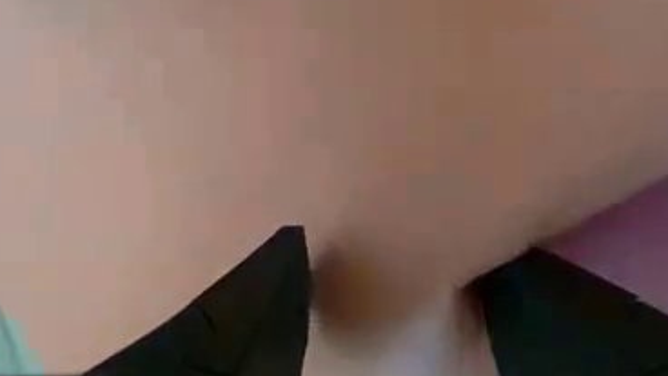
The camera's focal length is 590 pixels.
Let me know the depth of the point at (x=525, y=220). I'd estimate 5 in.
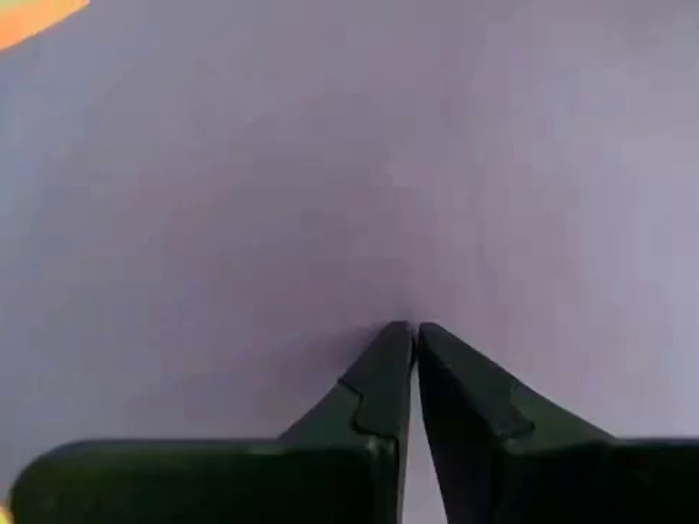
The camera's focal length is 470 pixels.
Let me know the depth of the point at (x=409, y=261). I'd estimate 4 in.
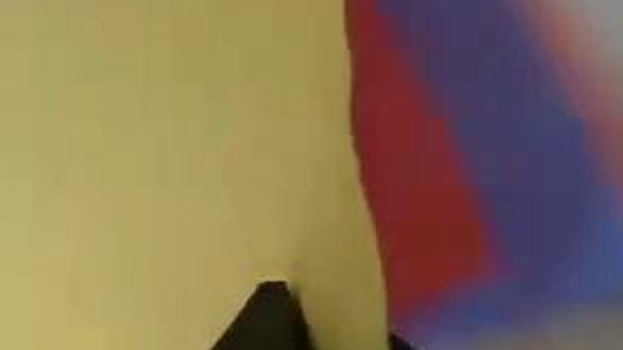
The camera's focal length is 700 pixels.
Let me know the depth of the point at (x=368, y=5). I'd estimate 7 in.
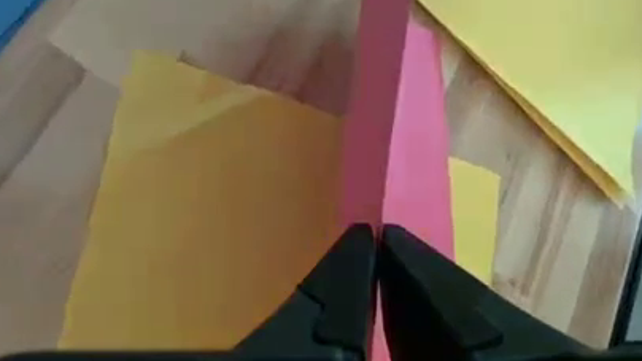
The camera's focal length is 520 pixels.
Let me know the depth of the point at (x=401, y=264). I'd estimate 3 in.
